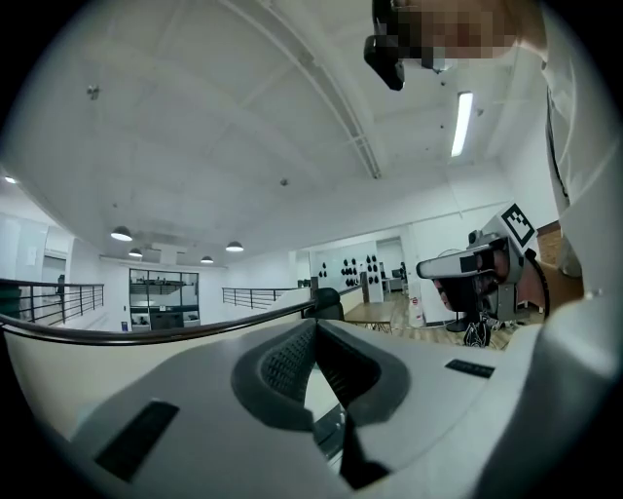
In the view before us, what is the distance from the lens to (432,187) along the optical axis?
249.8 centimetres

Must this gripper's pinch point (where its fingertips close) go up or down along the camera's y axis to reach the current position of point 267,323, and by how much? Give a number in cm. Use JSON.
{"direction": "down", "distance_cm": 43.6}

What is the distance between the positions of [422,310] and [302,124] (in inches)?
161.39

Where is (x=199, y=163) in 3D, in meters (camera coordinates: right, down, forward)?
(-2.246, -1.677, 2.235)

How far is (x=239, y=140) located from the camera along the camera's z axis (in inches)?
80.68

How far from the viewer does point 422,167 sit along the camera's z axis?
262.2 centimetres

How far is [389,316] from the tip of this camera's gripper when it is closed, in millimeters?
1761

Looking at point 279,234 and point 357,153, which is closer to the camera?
point 357,153

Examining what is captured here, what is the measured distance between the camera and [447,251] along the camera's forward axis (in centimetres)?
222.4

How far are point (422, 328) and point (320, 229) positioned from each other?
3.150 metres

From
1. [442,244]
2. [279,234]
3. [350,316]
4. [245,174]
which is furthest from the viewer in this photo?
[279,234]

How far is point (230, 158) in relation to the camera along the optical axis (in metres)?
2.352

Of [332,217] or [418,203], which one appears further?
[332,217]

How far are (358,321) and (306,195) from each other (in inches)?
137.24

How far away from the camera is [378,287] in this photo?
457.5 cm

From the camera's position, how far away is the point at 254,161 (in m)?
2.552

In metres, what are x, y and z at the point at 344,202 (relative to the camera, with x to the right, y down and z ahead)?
(0.754, -1.124, 3.463)

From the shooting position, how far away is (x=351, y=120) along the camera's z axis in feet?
5.714

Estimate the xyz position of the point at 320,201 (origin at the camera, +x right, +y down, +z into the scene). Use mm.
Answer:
(199, -1238, 3766)

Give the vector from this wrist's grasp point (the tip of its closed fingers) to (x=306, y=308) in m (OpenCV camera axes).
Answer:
(-0.065, 0.438, 1.041)

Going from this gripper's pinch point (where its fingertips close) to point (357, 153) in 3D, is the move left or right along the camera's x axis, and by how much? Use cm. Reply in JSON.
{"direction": "right", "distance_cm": 82.9}

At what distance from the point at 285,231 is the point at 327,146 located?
250.7cm

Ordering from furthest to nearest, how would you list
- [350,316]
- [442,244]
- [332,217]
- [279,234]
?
[279,234] > [332,217] > [442,244] > [350,316]

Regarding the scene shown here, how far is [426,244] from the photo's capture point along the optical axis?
255.9cm

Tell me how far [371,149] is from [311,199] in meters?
2.010

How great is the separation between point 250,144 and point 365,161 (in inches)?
86.66

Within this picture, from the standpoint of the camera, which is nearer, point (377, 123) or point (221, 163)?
point (377, 123)
